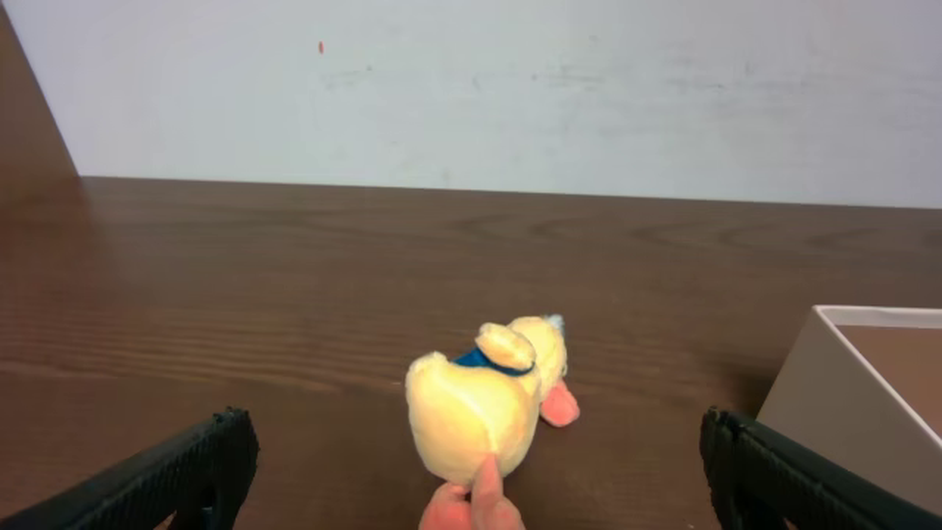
What forward advance puts the fingertips level with the plush duck at (479, 396)?
(a) 11.3 cm
(b) 19.8 cm
a
